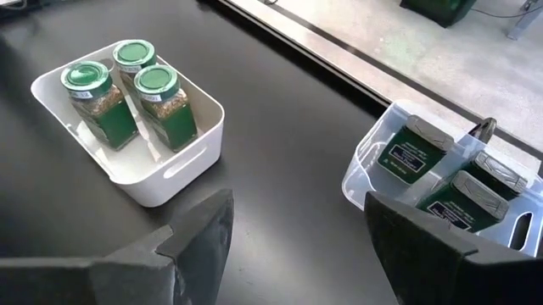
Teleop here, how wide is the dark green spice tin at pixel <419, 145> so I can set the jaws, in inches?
2.2 in.

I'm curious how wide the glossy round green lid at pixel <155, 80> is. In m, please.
0.042 m.

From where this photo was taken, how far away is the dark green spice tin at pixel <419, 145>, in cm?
32.7 cm.

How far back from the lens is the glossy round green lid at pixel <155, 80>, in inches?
11.5 in.

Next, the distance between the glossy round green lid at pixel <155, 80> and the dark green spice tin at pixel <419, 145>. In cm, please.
30.9 cm.

